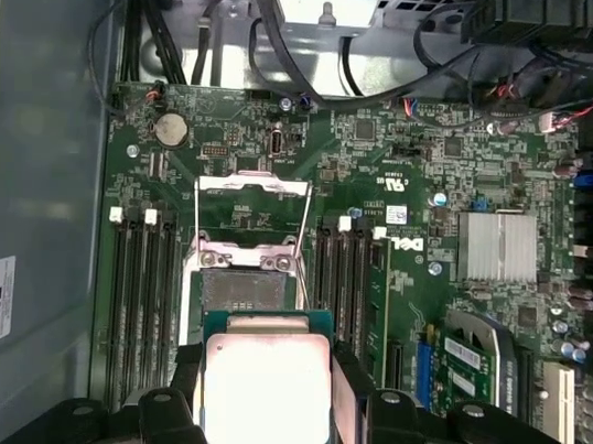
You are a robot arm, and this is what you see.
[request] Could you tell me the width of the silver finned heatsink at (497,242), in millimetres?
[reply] The breadth of the silver finned heatsink at (497,242) is about 47 mm.
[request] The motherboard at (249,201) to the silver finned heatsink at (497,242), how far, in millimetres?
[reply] Measured in 3D, the distance from the motherboard at (249,201) to the silver finned heatsink at (497,242) is 155 mm.
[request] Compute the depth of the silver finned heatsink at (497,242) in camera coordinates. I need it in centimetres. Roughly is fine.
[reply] The silver finned heatsink at (497,242) sits 27 cm from the camera.
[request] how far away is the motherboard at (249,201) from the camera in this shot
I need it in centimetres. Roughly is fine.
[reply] The depth of the motherboard at (249,201) is 28 cm.
